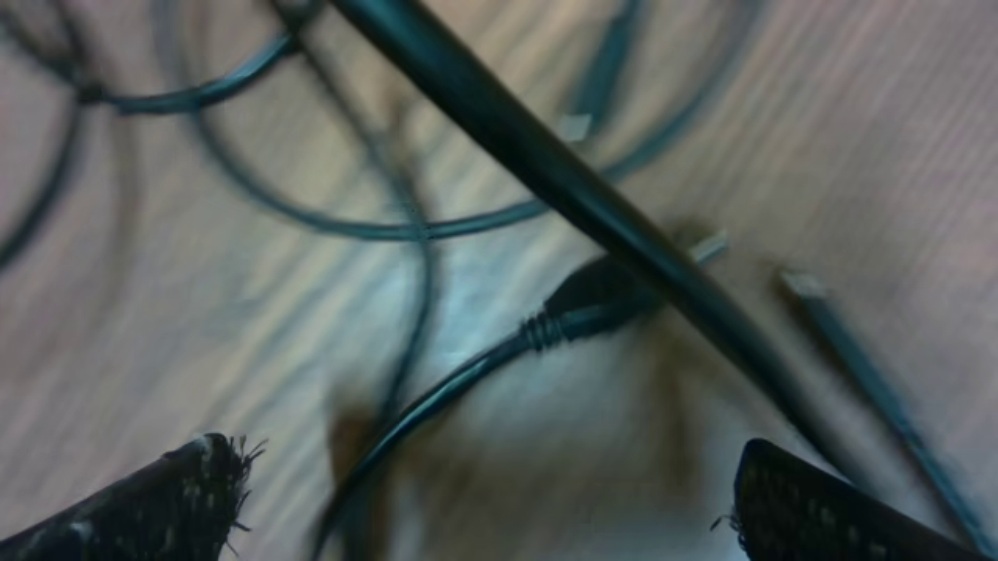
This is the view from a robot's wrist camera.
Is the small plug connector seen at (601, 298) positioned to the left or right of the gripper in this frame?
Right.
